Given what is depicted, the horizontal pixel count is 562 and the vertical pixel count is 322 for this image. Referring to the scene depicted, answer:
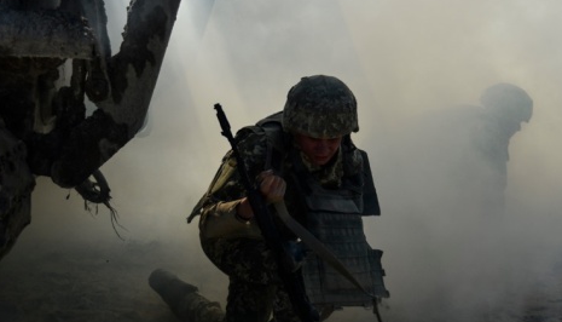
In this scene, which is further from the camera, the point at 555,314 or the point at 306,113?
the point at 555,314

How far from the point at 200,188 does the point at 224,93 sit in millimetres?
1975

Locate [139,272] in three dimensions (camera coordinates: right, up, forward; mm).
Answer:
(-972, -768, 5771)

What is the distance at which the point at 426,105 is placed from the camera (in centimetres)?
885

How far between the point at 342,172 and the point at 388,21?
21.0 ft

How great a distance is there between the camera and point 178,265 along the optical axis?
594 cm

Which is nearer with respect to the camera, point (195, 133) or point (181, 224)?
point (181, 224)

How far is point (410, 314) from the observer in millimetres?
5226

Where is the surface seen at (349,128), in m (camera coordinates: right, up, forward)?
(0.34, 0.16, 4.05)

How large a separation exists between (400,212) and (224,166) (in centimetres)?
285

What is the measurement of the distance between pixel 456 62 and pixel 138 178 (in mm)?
4051

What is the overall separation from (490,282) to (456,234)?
85 cm

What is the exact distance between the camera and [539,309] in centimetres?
526

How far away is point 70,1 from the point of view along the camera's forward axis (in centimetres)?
469

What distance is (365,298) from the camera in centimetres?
405

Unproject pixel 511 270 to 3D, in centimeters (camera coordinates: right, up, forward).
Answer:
(164, -78, 587)

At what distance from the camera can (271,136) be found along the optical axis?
4128 millimetres

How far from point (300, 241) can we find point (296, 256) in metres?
0.31

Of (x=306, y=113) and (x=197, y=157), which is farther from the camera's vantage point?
(x=197, y=157)

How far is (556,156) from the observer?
8877 millimetres

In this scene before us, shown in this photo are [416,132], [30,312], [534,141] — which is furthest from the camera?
[534,141]

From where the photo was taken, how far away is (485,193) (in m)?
6.69

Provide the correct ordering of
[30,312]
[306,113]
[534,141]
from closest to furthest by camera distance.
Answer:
[306,113] → [30,312] → [534,141]
